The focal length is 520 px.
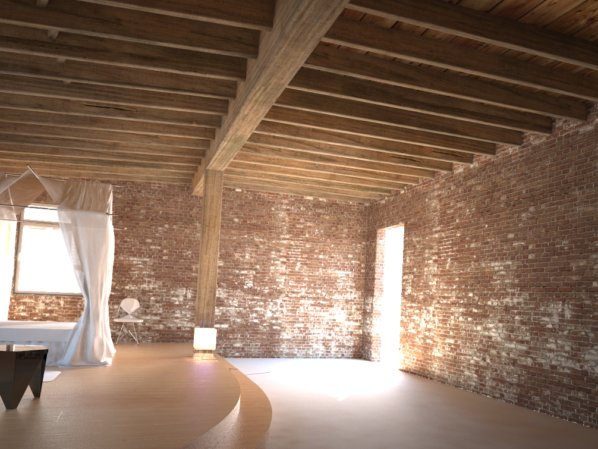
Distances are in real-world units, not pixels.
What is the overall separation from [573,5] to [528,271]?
372 cm

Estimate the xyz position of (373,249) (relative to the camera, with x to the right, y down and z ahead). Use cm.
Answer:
(173, 58, 1205)

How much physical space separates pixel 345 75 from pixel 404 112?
1266mm

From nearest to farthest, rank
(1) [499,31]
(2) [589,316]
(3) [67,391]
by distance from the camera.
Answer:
(1) [499,31] < (3) [67,391] < (2) [589,316]

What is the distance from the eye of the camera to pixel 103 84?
6030 millimetres

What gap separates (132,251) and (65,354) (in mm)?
4068

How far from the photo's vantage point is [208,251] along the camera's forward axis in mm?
8768

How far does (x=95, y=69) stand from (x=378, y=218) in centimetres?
737

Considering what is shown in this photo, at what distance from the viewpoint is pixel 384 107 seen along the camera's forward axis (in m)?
6.97

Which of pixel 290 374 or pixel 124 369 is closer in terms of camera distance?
pixel 124 369

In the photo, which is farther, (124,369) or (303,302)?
(303,302)

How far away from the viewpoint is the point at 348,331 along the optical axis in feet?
39.7

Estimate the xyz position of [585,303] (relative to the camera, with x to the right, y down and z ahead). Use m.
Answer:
(3.46, 0.94, 6.11)

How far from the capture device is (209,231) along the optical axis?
8813 mm

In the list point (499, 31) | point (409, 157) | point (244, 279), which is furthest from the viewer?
point (244, 279)

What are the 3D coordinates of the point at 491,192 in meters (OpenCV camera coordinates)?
(2.99, -0.49, 8.11)

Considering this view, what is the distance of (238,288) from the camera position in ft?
37.6

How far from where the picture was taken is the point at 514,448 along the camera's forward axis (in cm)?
478

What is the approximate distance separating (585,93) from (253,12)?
3689 millimetres

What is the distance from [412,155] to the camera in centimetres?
839

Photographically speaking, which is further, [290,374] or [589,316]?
[290,374]

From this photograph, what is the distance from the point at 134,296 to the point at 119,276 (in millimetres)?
501

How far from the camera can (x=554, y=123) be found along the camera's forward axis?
23.0 feet
